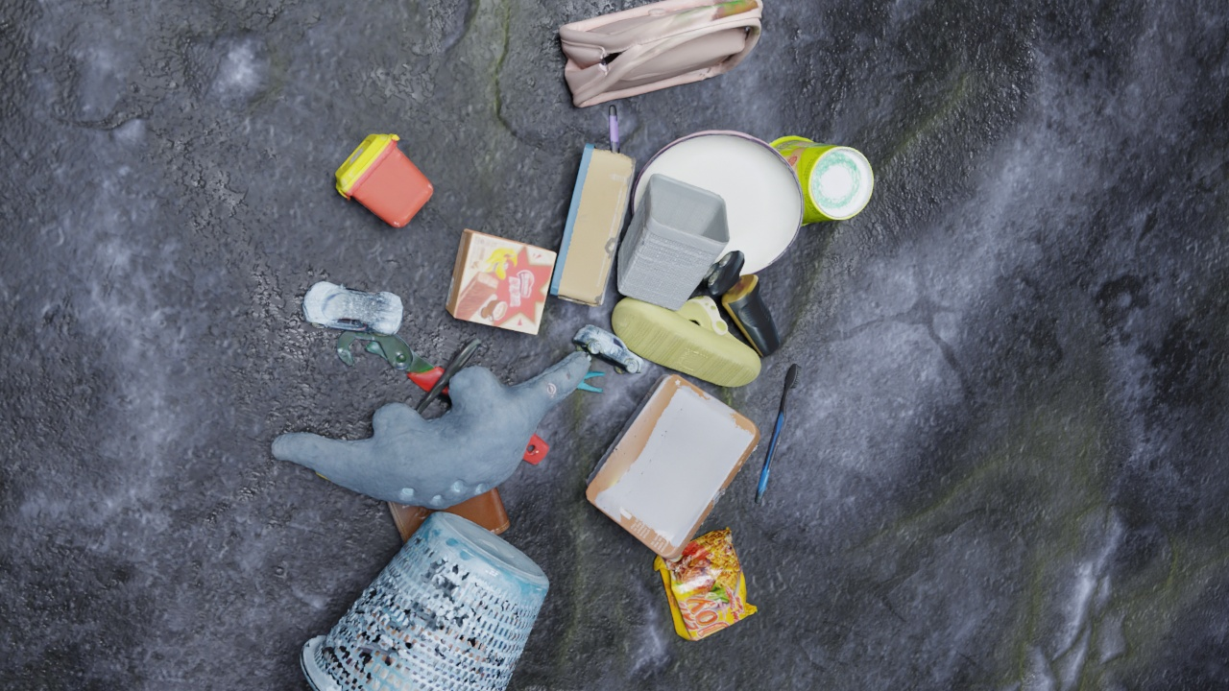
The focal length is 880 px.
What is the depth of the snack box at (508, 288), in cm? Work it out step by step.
Edges: (453, 271), (548, 293)
True size ~ 10.6 cm
Size in pixels = sqrt((548 - 453)**2 + (293 - 271)**2) = 98 px
Depth = focal length * true size / size in pixels = 880 * 10.6 / 98 = 95.2 cm
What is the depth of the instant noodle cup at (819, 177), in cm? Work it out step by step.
Edges: (770, 144), (868, 202)
True size ~ 13.3 cm
Size in pixels = sqrt((868 - 770)**2 + (202 - 144)**2) = 114 px
Depth = focal length * true size / size in pixels = 880 * 13.3 / 114 = 102.7 cm
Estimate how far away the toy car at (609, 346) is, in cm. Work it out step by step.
Edges: (577, 331), (645, 367)
True size ~ 9.1 cm
Size in pixels = sqrt((645 - 577)**2 + (367 - 331)**2) = 77 px
Depth = focal length * true size / size in pixels = 880 * 9.1 / 77 = 104.0 cm
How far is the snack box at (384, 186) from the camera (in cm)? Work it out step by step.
Edges: (352, 151), (418, 210)
True size ~ 9.2 cm
Size in pixels = sqrt((418 - 352)**2 + (210 - 151)**2) = 89 px
Depth = focal length * true size / size in pixels = 880 * 9.2 / 89 = 91.0 cm
